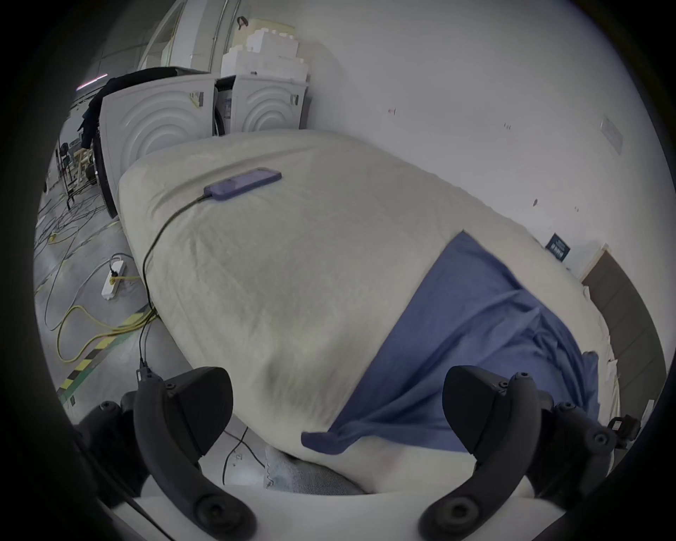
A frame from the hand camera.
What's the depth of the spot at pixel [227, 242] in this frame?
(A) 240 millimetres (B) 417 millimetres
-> A
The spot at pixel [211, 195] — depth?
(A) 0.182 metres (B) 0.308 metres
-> B
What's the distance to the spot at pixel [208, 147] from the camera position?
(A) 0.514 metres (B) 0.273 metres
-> A
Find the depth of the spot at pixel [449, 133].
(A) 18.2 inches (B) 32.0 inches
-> B
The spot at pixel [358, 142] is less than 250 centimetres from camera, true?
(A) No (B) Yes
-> B
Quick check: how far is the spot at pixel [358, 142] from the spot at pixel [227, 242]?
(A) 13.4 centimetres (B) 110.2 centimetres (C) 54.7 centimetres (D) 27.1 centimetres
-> B
